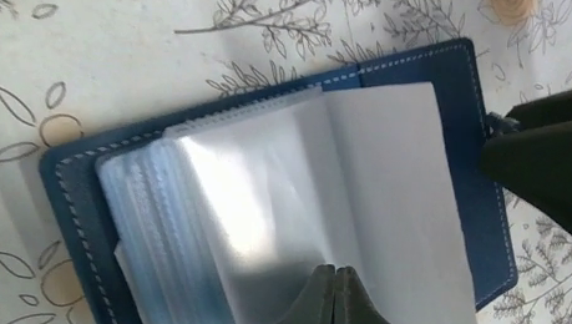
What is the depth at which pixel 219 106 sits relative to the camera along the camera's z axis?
0.156 m

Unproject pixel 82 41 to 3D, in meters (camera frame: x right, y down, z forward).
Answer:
(-0.049, -0.029, 0.139)

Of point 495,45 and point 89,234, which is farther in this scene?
point 495,45

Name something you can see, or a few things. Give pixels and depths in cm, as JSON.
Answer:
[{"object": "pale grey-white credit card", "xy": [396, 183], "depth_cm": 15.3}]

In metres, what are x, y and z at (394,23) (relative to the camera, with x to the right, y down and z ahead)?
(0.040, -0.050, 0.196)

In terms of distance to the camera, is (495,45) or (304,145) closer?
(304,145)

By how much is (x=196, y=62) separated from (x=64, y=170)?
0.047 m

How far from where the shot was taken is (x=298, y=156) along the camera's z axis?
0.485 ft

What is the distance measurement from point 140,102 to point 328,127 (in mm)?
51

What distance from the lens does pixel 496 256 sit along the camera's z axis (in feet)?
0.691

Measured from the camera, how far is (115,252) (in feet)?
0.436

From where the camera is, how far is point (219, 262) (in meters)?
0.134

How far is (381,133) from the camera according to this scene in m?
0.152

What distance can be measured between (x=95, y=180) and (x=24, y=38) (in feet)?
0.118

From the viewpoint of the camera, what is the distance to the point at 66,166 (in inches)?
5.12

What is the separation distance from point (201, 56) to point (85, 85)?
0.032m

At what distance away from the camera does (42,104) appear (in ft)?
0.441
